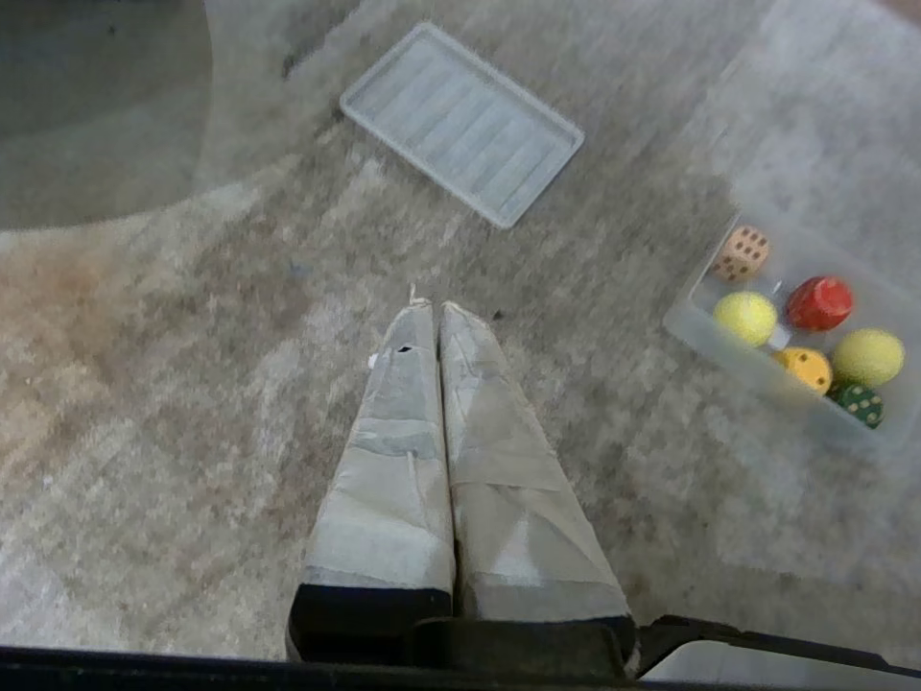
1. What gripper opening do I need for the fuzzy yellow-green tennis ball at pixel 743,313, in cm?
6.1 cm
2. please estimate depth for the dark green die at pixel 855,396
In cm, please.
67.1 cm
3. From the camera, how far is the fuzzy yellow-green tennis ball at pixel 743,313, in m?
0.682 m
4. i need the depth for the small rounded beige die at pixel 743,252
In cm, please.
71.5 cm
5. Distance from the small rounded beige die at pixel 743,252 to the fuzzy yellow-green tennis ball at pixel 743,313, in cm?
8.2 cm
